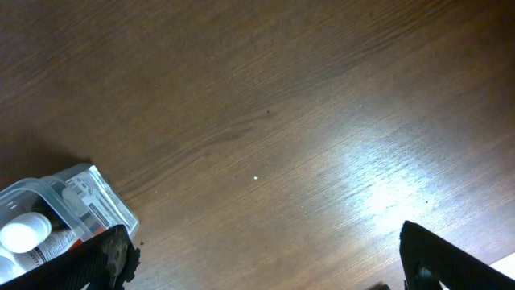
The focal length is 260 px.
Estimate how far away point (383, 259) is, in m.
0.388
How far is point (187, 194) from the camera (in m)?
0.345
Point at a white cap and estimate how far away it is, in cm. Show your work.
Pixel: (26, 230)
Opposite edges: (15, 217), (35, 247)
Size in pixels = √((35 − 15)² + (247 − 217)²) = 36 px
Real size ≈ 3.0 cm
Depth = focal length × real size ÷ size in pixels = 260 × 3.0 ÷ 36 = 21.7 cm
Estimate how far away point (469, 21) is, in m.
0.316
